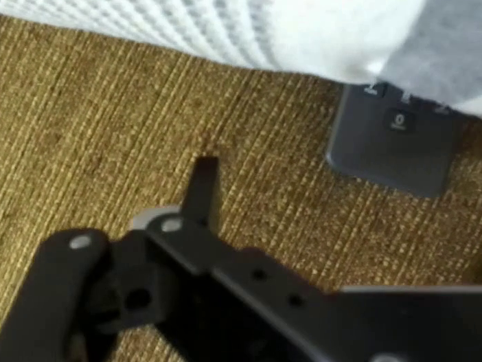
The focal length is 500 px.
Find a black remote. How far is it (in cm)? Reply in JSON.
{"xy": [395, 142], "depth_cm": 18.5}
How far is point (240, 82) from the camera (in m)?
0.20
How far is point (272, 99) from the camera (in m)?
0.20
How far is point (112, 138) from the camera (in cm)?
21.1
